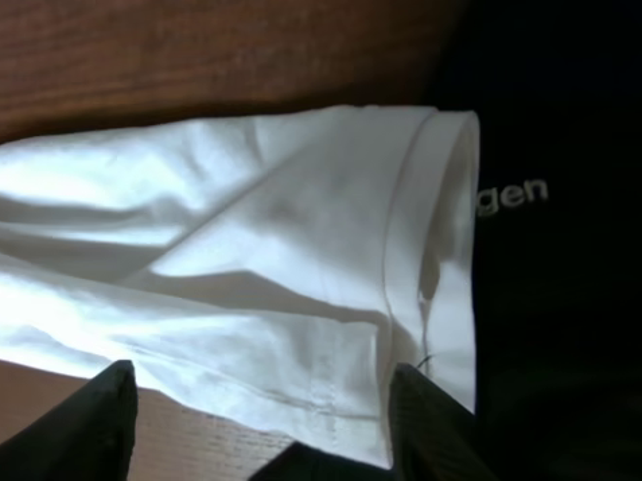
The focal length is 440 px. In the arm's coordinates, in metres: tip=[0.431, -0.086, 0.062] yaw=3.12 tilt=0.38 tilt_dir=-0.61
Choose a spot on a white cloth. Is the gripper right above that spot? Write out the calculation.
White cloth: pixel (233, 251)
Where the gripper would land: (318, 302)
Offset right in the picture ≈ -0.032 m
Offset up in the picture ≈ 0.015 m
Picture right, in the arm's axes = (cos(yaw), sin(yaw)) = (cos(3.12), sin(3.12)) = (-1.000, 0.022)
Picture up, in the arm's axes = (-sin(yaw), cos(yaw)) = (-0.022, -1.000)
Move = offset right × picture right + offset up × picture up = -0.032 × (-1.000, 0.022) + 0.015 × (-0.022, -1.000) = (0.032, -0.016) m
New position = tip + move = (0.431, -0.086) + (0.032, -0.016) = (0.463, -0.102) m
Length of the move = √(0.032² + (-0.016)²) = 0.036 m
Lined up (within 0.02 m)? 0.036 ≥ 0.02, so no
